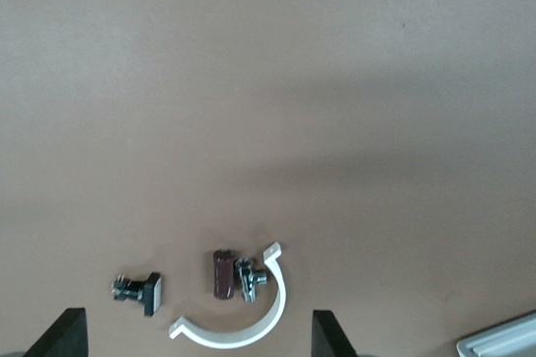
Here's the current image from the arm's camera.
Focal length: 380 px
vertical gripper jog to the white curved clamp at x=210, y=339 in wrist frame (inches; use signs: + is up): -7.4
